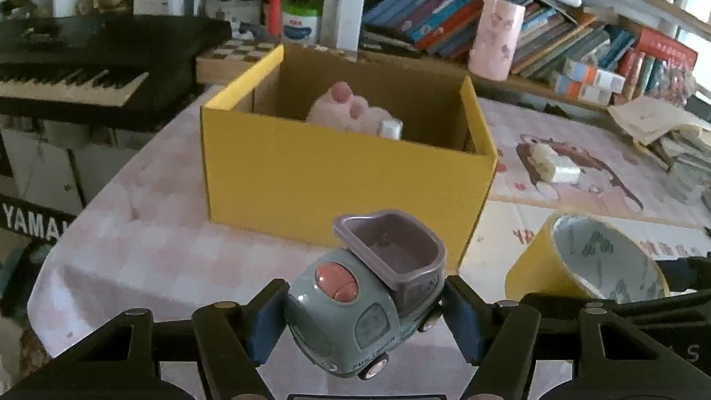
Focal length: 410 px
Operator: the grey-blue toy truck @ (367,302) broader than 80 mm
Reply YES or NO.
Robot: NO
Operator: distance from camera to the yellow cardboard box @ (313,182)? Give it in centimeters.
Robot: Estimated at 32.5 cm.
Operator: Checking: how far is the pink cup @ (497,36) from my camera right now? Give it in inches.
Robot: Maybe 28.7 in.
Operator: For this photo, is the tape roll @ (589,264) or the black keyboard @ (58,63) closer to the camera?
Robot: Closer: the tape roll
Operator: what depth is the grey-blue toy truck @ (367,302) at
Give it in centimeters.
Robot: The grey-blue toy truck @ (367,302) sits about 11.5 cm away.
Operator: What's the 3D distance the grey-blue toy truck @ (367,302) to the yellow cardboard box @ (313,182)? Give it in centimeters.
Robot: About 21.8 cm apart.
